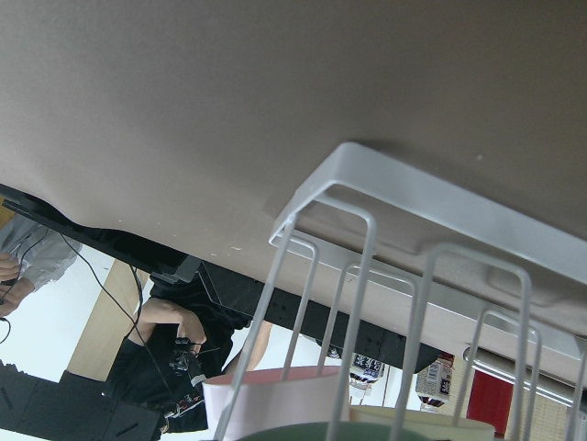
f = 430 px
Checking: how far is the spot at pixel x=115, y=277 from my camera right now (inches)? About 42.1 in.
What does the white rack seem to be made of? White-coated metal wire
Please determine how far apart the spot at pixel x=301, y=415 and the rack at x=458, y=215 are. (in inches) Close to 4.4 in.
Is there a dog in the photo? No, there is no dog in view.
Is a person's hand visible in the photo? Yes, it is.
